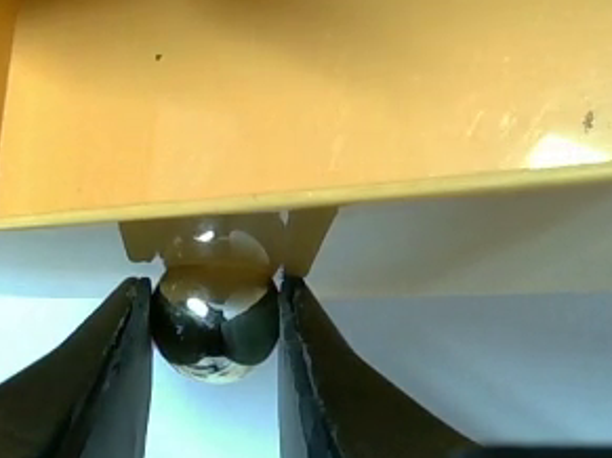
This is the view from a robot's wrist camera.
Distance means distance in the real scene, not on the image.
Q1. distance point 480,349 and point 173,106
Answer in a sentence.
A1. The distance is about 12.1 centimetres.

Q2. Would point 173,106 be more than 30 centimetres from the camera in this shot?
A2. No

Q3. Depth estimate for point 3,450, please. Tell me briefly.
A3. Looks like 7.3 centimetres.

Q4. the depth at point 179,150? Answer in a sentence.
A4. That's 20.0 centimetres.

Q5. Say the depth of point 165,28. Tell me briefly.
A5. Depth: 21.1 centimetres.

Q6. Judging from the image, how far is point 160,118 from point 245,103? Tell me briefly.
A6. ~2.5 centimetres

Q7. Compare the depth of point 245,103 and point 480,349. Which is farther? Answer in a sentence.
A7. Point 480,349 is further.

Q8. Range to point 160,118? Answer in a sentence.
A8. The depth is 20.5 centimetres.

